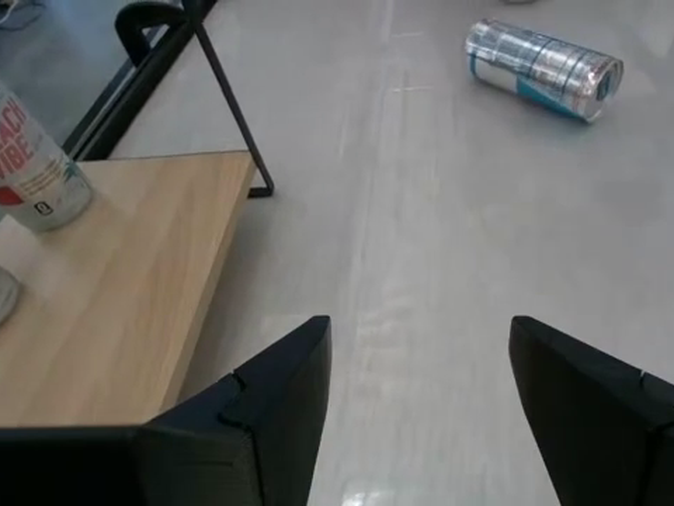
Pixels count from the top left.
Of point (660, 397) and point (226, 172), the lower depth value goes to point (660, 397).
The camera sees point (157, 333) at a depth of 28cm.
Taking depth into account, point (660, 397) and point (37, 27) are 362cm apart.
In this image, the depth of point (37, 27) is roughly 287cm.
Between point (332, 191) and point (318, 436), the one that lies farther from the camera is point (332, 191).
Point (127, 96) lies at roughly 56cm from the camera.
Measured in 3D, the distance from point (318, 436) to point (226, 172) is 30cm.
